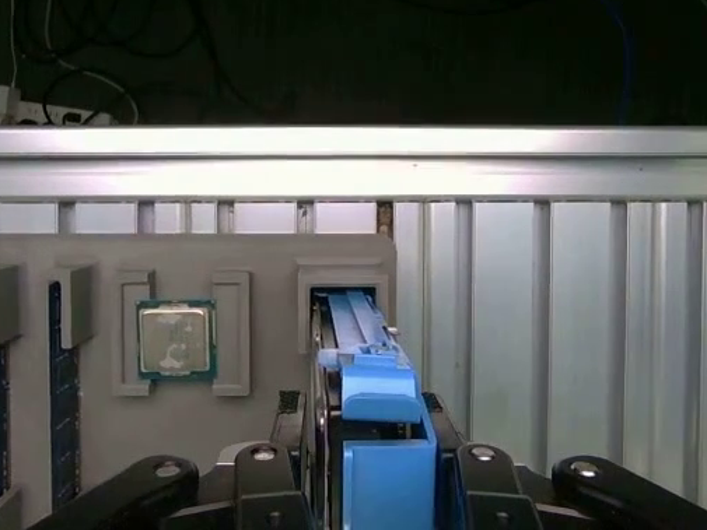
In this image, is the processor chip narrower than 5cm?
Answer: Yes.
